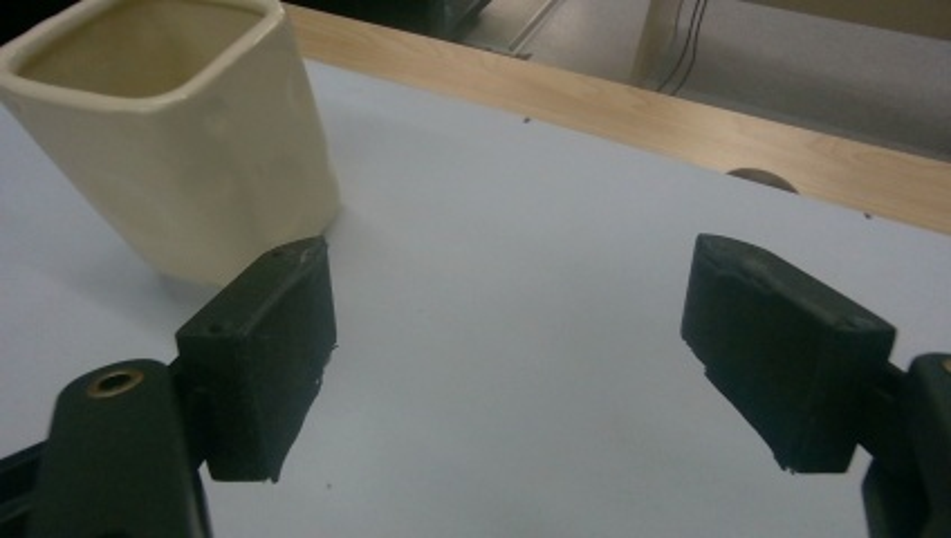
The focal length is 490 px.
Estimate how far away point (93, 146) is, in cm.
16.8
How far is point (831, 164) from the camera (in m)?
0.325
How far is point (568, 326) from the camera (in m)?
0.225
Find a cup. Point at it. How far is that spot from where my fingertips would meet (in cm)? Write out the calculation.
Where the fingertips would meet: pixel (513, 297), depth: about 11.2 cm
Cup: pixel (236, 180), depth: about 18.8 cm
Ahead = object depth - fingertip depth = 18.8 - 11.2 = 7.6 cm
Right of the fingertips: about -10.1 cm
Down from the fingertips: about -4.1 cm
Straight-line distance = sqrt(ahead^2 + right^2 + down^2) = sqrt(7.6^2 + (-10.1)^2 + (-4.1)^2) = 13.3 cm
